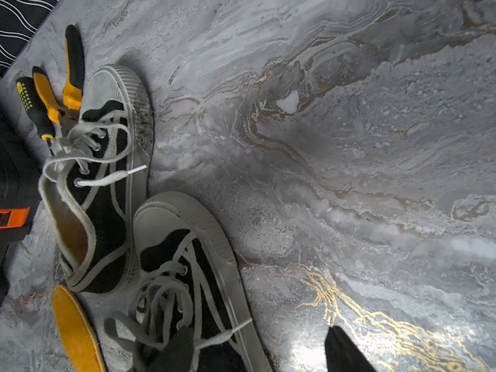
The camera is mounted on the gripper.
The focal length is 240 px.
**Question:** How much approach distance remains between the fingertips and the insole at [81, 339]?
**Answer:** 16.2 centimeters

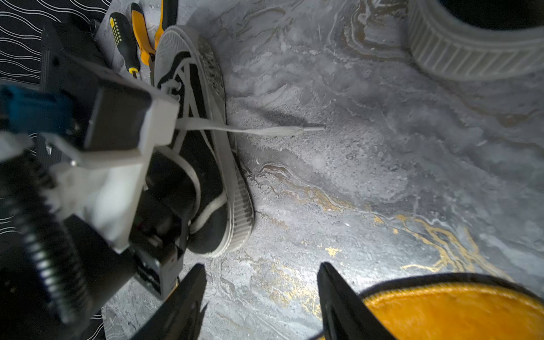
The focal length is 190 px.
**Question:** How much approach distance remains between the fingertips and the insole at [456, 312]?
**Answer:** 0.8 centimeters

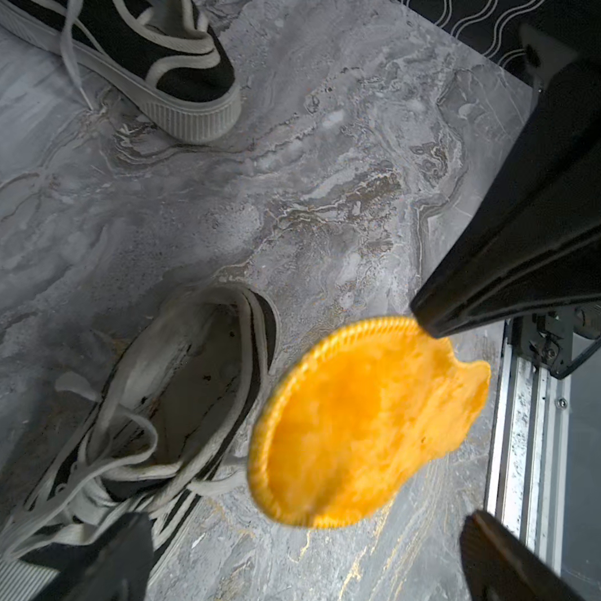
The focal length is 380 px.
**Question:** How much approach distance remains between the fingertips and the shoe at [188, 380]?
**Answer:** 16.0 centimeters

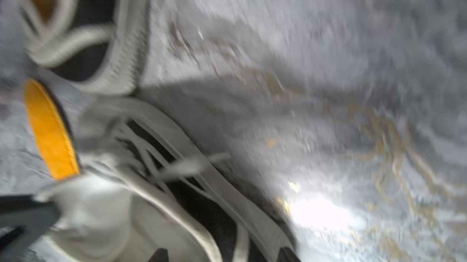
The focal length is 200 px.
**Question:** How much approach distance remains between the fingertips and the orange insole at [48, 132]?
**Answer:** 18.9 centimeters

